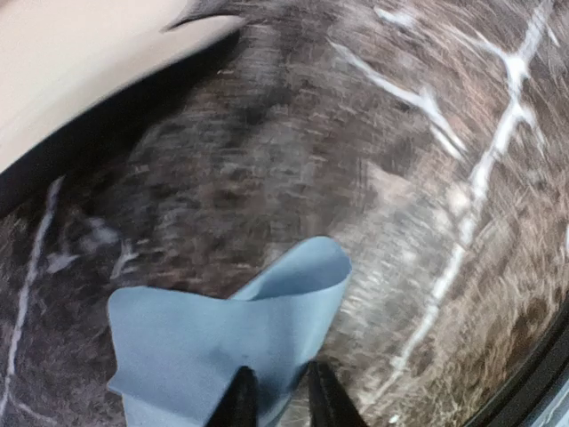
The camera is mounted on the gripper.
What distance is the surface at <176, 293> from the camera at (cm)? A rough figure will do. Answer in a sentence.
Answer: That's 11 centimeters.
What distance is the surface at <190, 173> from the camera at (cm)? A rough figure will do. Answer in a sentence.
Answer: That's 11 centimeters.
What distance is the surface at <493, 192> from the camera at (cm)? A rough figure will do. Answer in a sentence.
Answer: That's 11 centimeters.
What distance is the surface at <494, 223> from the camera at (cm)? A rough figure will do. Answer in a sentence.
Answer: That's 11 centimeters.
